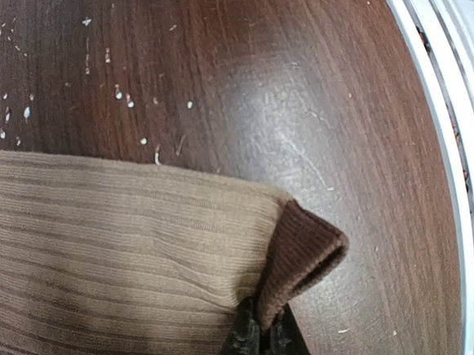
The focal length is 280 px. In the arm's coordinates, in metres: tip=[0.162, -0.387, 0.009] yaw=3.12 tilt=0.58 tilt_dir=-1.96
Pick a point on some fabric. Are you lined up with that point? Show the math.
Fabric: pixel (121, 257)
Spot straight below the gripper: (262, 306)
Gap right in the picture: about -0.052 m
Gap up in the picture: about 0.021 m
Picture right, in the arm's axes = (cos(yaw), sin(yaw)) = (cos(3.12), sin(3.12)) = (-1.000, 0.022)
Picture up, in the arm's axes = (-sin(yaw), cos(yaw)) = (-0.022, -1.000)
Move = gap right * picture right + gap up * picture up = -0.052 * (-1.000, 0.022) + 0.021 * (-0.022, -1.000) = (0.052, -0.022) m
New position = tip + move = (0.162, -0.387) + (0.052, -0.022) = (0.214, -0.409) m
Distance to move = sqrt(0.052^2 + (-0.022)^2) = 0.056 m
Lined up (within 0.02 m)? 0.056 >= 0.02, so no
